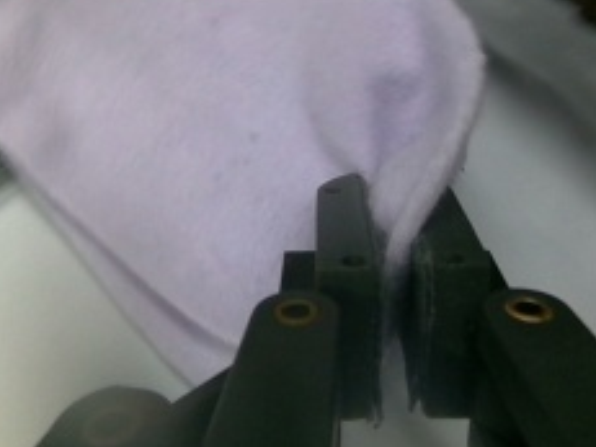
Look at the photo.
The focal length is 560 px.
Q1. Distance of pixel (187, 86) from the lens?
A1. 122mm.

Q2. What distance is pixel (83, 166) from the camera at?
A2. 116mm.

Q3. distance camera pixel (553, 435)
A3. 50mm.

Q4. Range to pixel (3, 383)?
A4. 120mm.

